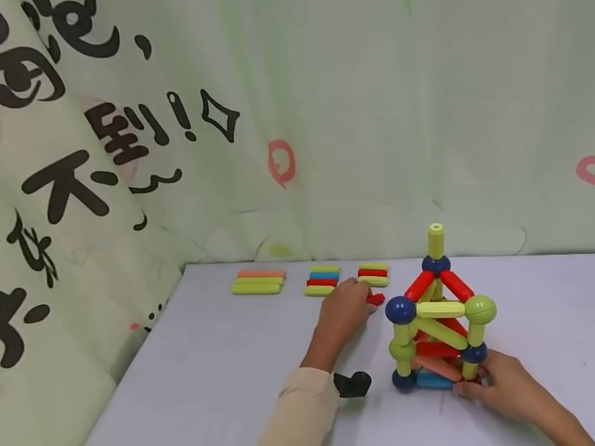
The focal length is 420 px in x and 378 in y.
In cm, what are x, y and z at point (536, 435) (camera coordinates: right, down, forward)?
(28.8, 28.7, 45.7)

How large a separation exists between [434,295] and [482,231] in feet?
0.83

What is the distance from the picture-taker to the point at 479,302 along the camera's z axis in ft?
1.37

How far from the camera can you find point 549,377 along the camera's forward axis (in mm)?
503

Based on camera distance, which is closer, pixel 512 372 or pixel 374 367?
pixel 512 372

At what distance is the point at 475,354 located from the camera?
46.2 centimetres

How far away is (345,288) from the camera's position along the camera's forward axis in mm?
634

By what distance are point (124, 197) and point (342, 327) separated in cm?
39.0

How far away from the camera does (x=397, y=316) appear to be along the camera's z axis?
1.440ft

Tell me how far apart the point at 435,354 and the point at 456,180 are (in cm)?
30.1

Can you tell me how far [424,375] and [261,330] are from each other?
0.27 metres

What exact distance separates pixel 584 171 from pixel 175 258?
0.73 m

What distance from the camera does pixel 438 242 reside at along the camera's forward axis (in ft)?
1.48

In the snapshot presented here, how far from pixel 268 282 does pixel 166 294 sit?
0.18m

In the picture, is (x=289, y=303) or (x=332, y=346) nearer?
(x=332, y=346)

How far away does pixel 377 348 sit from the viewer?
1.956 ft

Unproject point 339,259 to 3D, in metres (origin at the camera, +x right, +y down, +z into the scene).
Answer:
(0.080, 0.076, 0.792)

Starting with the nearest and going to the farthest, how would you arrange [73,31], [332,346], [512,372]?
1. [512,372]
2. [332,346]
3. [73,31]

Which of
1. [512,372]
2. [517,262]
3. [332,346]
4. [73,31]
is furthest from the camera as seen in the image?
[517,262]

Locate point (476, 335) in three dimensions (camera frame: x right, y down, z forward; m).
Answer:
(0.203, 0.144, 0.447)

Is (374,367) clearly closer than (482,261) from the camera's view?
Yes

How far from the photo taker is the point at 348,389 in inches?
20.18

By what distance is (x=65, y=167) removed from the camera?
2.012ft
